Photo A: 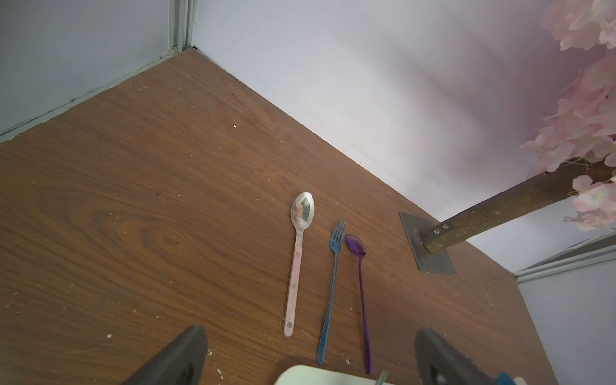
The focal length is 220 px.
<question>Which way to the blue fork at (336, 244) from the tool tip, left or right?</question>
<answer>right</answer>
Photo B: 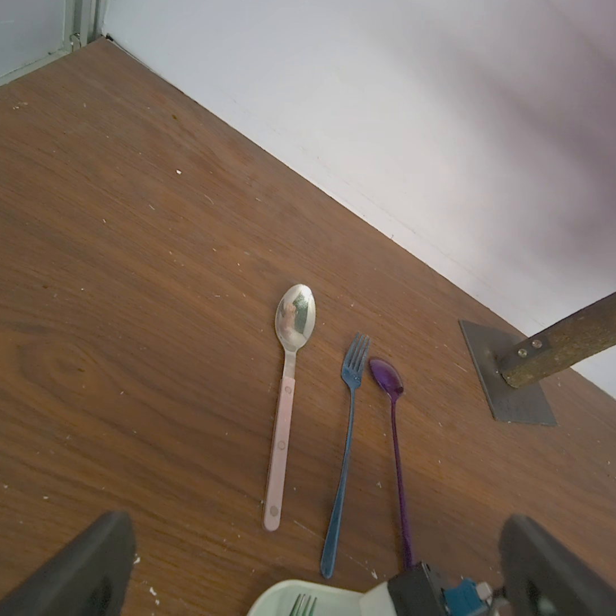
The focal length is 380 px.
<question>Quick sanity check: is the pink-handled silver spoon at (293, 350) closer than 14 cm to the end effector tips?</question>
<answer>no</answer>
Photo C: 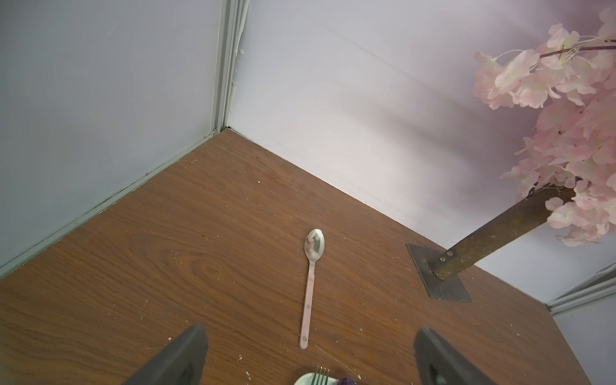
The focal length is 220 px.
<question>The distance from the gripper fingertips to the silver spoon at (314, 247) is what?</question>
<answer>33.6 cm</answer>
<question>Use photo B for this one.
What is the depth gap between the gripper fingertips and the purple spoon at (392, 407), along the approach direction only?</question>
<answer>26.0 cm</answer>
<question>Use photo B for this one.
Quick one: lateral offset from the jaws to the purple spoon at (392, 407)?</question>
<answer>8.6 cm to the right</answer>
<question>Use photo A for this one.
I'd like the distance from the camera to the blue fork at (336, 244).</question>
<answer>39.9 cm</answer>
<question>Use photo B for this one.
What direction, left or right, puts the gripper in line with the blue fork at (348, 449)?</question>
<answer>right</answer>
